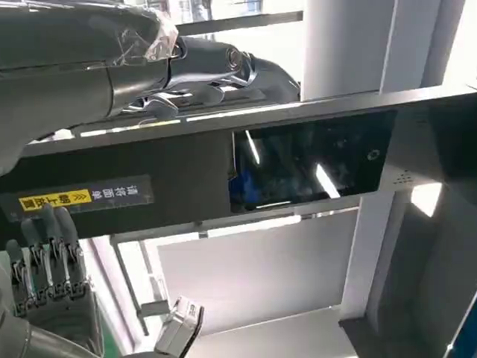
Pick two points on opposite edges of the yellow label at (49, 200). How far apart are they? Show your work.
Actual size ≈ 9.7 cm
Edges: (21, 204), (89, 195)
Size in pixels = √((89 - 21)² + (204 - 195)²) = 69 px
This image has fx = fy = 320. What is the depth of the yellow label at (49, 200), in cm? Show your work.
Distance = focal length · actual size / size in pixels = 320 · 9.7 / 69 = 45.0 cm
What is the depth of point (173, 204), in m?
0.47
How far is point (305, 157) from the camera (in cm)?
44.0
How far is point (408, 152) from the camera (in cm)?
44.4
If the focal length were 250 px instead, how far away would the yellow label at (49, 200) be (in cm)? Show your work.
Distance = focal length · actual size / size in pixels = 250 · 9.7 / 69 = 35.1 cm
